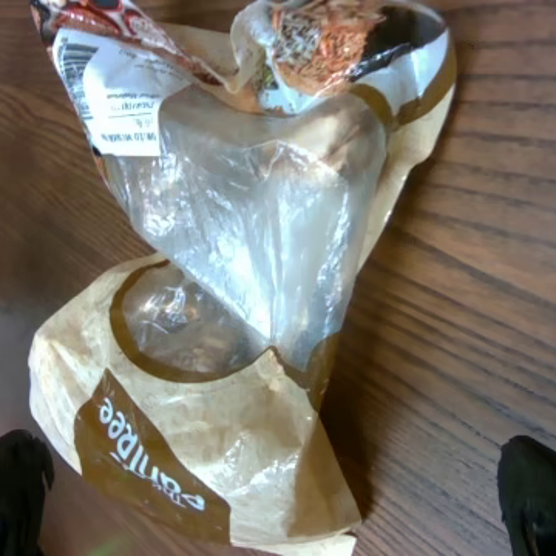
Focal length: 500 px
Q: Operator question: how far should I jog the arm left/right and up/down to center on the bag seen at [261, 125] in meters?
A: Left 0.006 m / up 0.053 m.
